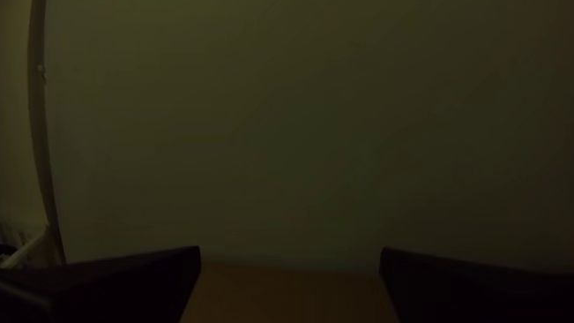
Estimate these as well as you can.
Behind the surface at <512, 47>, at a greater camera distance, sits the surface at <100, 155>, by 108mm.
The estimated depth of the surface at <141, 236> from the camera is 622mm.
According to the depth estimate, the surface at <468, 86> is 498mm from the camera.
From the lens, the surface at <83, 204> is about 609mm away.
